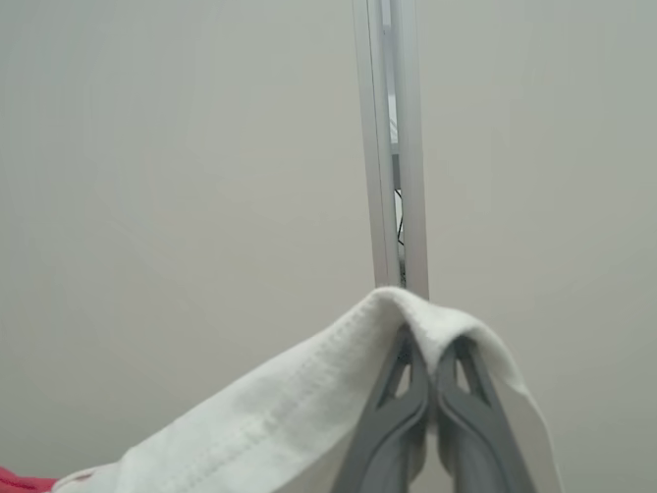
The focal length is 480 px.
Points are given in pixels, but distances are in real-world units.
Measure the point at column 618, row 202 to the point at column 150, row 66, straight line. The point at column 618, row 202 and the point at column 150, row 66 are 25.3 inches apart.
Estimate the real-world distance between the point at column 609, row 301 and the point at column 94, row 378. The estimated distance from the point at column 94, row 378 to the point at column 609, row 301 is 29.7 inches.
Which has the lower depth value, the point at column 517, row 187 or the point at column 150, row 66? Between the point at column 517, row 187 and the point at column 150, row 66, the lens is nearest to the point at column 517, row 187.
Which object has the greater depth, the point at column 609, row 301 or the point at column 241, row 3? Out of the point at column 609, row 301 and the point at column 241, row 3, the one further from the camera is the point at column 241, row 3.
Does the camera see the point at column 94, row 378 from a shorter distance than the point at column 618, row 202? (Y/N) N
